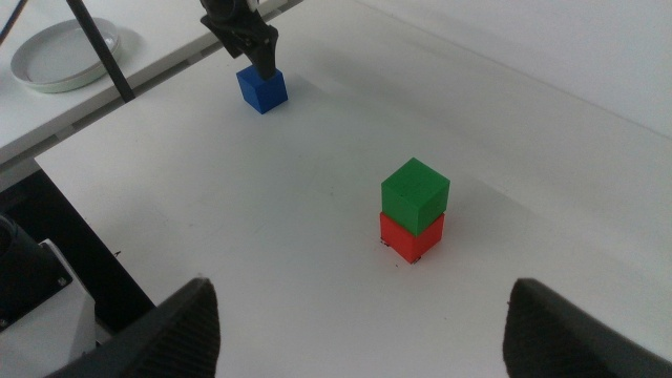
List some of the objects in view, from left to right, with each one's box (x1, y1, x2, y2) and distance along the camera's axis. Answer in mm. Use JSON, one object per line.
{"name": "white plate", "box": [10, 18, 121, 92], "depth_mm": 822}
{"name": "red cube", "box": [380, 212, 444, 264], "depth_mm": 509}
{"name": "green cube", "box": [381, 158, 449, 236], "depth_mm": 459}

